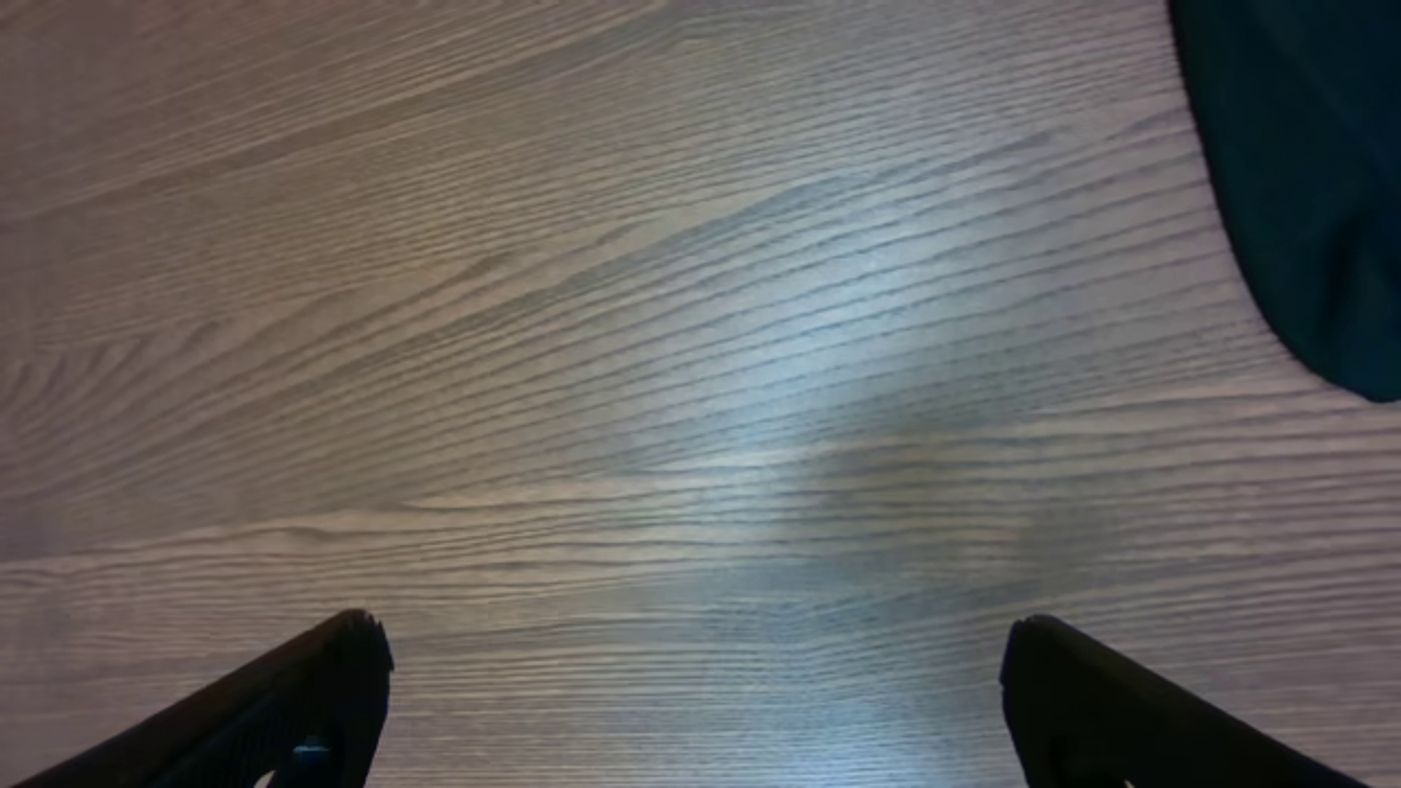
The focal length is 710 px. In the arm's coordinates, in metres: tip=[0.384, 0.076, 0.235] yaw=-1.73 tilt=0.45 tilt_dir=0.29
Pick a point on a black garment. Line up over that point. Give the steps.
Black garment: pixel (1292, 62)
Spot straight below the gripper: (803, 454)
Error right in the image ≈ 0.189 m
Error up in the image ≈ 0.161 m
Image right, in the arm's axes = (cos(yaw), sin(yaw)) = (cos(-1.73), sin(-1.73)) = (-0.159, -0.987)
Image up, in the arm's axes = (-sin(yaw), cos(yaw)) = (0.987, -0.159)
Move = error right · image right + error up · image up = 0.189 · (-0.159, -0.987) + 0.161 · (0.987, -0.159) = (0.129, -0.212) m
Target = tip + move = (0.384, 0.076) + (0.129, -0.212) = (0.513, -0.136) m
Length of the move = √(0.129² + (-0.212)²) = 0.248 m
Already lined up (within 0.02 m)? 0.248 ≥ 0.02, so no
